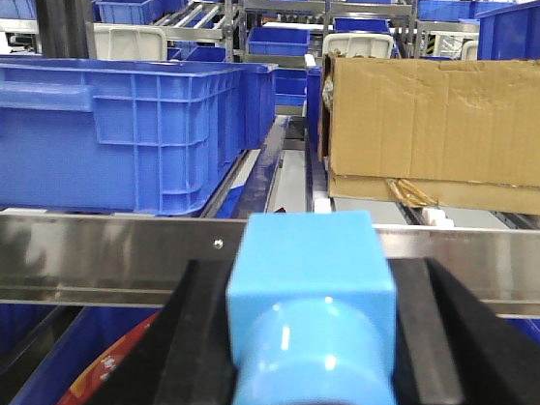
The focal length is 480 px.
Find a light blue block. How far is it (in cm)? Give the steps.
Location: (312, 277)
Endpoints: (228, 313), (396, 311)
Apparent size = sqrt((396 - 228)^2 + (313 - 311)^2) = 168 px
Physical size: about 3.0 cm
Depth = focal length * physical size / apparent size = 480 * 3.0 / 168 = 8.6 cm
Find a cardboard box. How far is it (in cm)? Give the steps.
Location: (450, 126)
Endpoints: (445, 205), (455, 61)
Apparent size = sqrt((455 - 445)^2 + (205 - 61)^2) = 144 px
Physical size: about 18.5 cm
Depth = focal length * physical size / apparent size = 480 * 18.5 / 144 = 61.7 cm
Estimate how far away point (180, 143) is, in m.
0.533
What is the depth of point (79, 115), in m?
0.514
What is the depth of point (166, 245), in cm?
47.5
